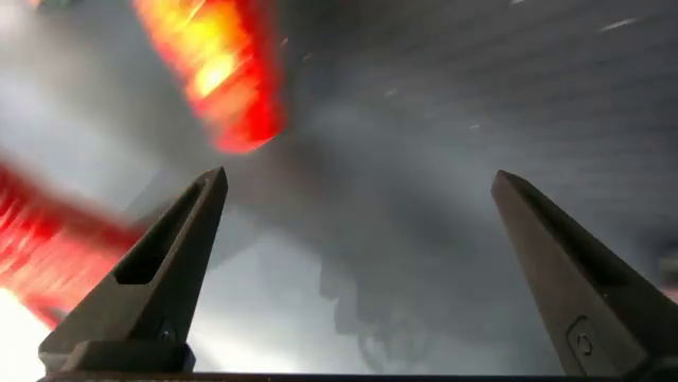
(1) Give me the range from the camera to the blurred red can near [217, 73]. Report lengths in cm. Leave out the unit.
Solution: 25.7
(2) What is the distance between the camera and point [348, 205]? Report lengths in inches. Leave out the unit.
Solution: 12.3
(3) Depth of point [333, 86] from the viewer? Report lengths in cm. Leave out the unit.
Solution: 34.9
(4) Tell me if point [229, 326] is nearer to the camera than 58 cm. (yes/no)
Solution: Yes.
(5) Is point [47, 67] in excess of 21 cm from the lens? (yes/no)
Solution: Yes.
